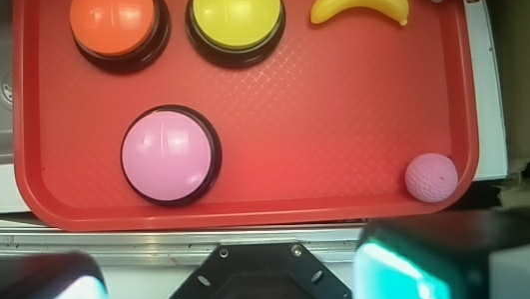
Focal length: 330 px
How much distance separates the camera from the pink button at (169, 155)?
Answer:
That's 26.3 centimetres.
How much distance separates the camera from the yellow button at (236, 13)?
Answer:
That's 26.2 centimetres.
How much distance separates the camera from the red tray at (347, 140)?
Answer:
That's 29.6 centimetres.
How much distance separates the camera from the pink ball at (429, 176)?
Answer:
That's 26.6 centimetres.
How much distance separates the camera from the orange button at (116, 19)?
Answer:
That's 26.4 centimetres.
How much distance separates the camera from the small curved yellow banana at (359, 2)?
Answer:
That's 28.1 centimetres.
